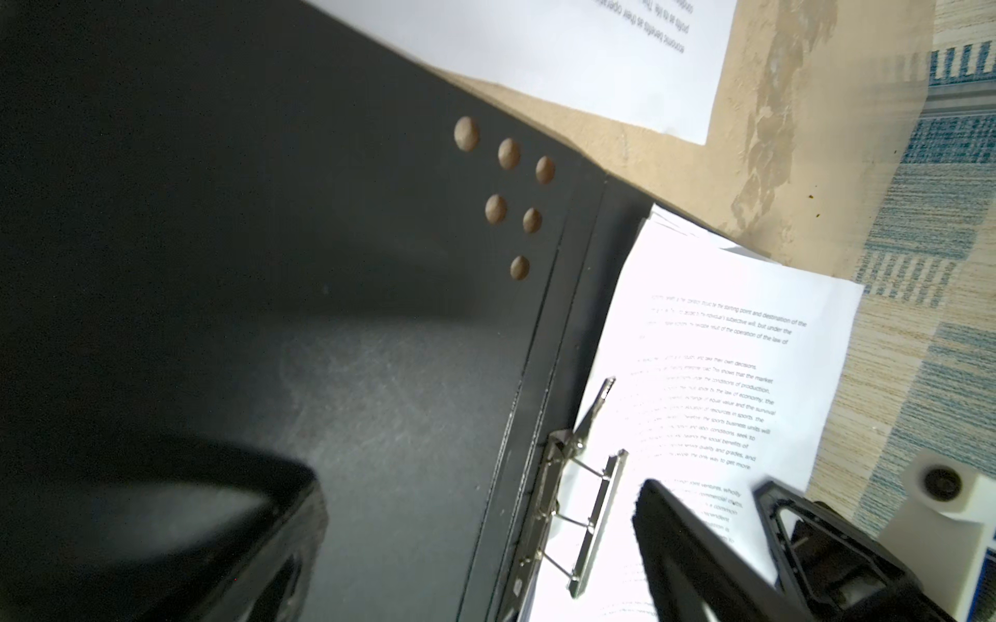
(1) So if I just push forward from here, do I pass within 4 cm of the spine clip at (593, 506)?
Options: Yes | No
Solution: No
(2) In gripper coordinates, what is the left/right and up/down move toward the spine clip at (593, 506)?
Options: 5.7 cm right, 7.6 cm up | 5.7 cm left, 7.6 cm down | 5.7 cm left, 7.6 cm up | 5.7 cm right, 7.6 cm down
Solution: 5.7 cm right, 7.6 cm down
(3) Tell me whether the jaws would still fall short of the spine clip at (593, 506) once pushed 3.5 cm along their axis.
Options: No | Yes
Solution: Yes
